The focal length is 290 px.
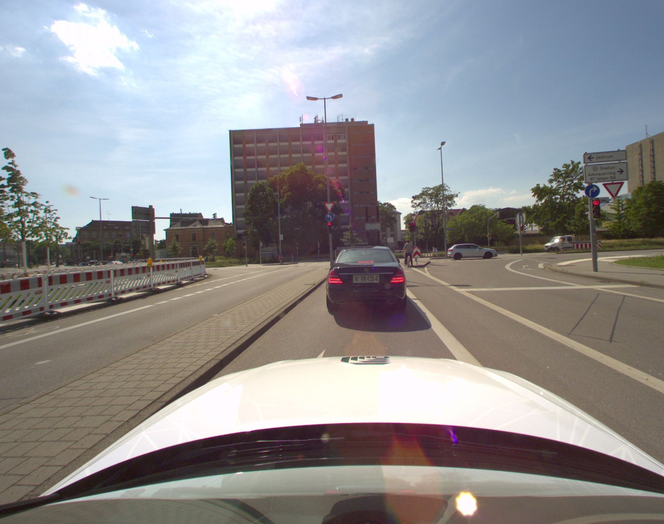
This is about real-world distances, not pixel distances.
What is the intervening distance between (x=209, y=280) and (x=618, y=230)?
65.5 m

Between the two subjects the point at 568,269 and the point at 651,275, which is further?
the point at 568,269

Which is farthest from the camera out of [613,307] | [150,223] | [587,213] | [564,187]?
[564,187]

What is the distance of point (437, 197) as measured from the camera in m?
74.0

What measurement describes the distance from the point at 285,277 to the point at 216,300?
643 centimetres

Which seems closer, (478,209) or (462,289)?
(462,289)

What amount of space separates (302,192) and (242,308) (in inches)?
2152

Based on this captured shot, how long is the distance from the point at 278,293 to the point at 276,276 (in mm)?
7676

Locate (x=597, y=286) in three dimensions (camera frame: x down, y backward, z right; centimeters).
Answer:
(81, -904, 886)

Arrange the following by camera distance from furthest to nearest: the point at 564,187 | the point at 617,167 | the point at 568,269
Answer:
the point at 564,187, the point at 568,269, the point at 617,167

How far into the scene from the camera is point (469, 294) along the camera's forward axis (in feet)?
27.9

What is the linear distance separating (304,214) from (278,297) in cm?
5073

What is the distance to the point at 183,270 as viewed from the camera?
1589cm

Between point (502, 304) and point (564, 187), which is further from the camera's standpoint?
point (564, 187)

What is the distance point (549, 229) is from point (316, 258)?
4443 cm

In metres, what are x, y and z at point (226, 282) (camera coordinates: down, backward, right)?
(0.98, -15.39, -5.21)

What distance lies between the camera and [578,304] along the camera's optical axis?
664 cm

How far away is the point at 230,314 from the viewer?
659cm

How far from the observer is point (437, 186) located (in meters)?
73.3

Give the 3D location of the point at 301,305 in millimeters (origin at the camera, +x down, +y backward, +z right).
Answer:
(1085, -7733, -759)

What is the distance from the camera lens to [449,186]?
2839 inches

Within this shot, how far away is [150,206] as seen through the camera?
28.0 metres

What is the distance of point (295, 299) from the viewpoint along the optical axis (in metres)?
8.09
